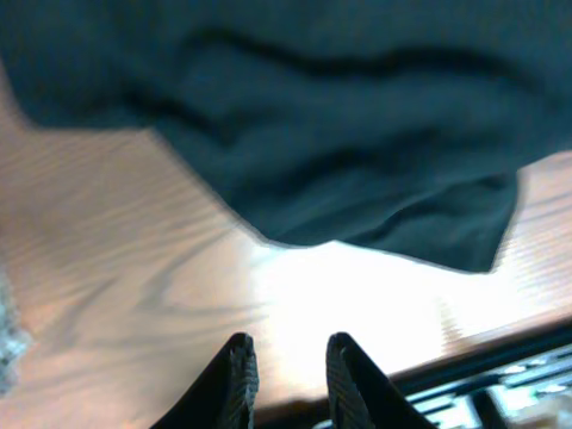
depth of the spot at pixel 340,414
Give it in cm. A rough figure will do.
Its depth is about 8cm.
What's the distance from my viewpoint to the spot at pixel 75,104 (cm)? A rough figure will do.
Maybe 24cm.
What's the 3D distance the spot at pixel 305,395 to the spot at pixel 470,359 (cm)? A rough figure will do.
Around 15cm.
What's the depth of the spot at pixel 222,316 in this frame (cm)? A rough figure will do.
About 32cm.
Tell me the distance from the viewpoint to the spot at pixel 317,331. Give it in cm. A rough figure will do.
I'd say 33cm.
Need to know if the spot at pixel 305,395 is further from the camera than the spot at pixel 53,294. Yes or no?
yes
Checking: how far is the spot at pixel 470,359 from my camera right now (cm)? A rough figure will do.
Depth: 34cm.
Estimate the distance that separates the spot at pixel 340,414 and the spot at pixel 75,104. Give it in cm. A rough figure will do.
Close to 24cm.
